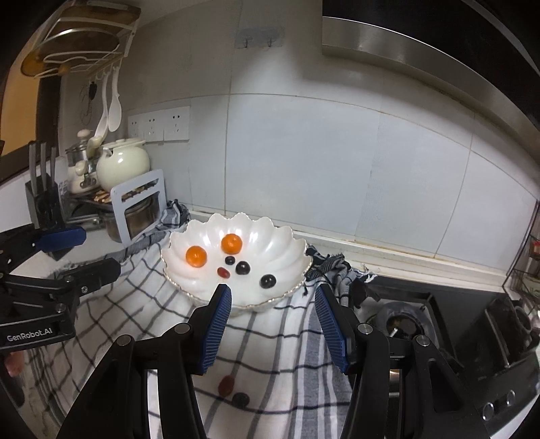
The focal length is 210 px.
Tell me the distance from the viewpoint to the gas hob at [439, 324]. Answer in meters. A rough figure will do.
0.25 m.
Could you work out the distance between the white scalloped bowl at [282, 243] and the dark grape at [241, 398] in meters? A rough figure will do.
0.33 m.
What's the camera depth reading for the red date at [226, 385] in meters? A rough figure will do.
0.21 m.
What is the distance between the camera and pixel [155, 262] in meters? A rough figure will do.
0.41 m.
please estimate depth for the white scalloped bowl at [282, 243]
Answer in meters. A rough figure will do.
0.46 m.
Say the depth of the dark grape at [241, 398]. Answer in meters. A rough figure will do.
0.19 m.
